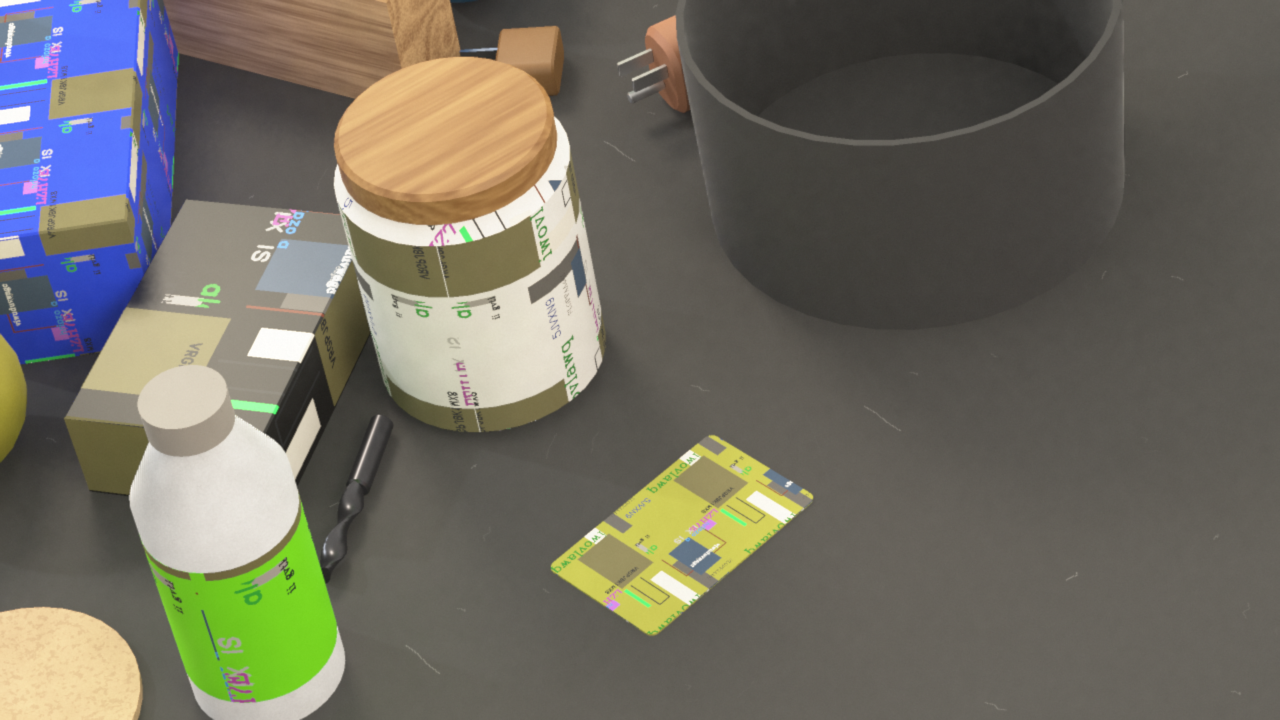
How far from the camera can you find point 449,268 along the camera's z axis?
4.018 ft

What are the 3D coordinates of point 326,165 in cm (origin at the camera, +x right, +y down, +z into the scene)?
(-13.1, -8.1, 141.7)

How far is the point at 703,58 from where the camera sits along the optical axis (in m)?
1.34

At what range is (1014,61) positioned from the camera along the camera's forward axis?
1398 millimetres

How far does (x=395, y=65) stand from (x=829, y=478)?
0.29 meters

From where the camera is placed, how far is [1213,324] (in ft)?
4.20

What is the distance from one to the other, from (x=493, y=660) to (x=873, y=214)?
0.716ft

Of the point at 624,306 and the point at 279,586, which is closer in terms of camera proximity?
the point at 279,586

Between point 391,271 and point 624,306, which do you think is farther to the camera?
point 624,306

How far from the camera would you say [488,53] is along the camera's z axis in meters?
1.44

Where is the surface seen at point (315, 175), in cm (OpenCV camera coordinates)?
(-13.5, -7.7, 141.4)

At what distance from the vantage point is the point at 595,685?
46.93 inches

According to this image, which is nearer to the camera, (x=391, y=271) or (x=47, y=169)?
(x=391, y=271)

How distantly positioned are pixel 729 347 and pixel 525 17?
234 millimetres

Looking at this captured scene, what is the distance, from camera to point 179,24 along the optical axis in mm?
1471

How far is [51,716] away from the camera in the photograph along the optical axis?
3.970 feet

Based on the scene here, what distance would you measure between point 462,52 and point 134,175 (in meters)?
0.17
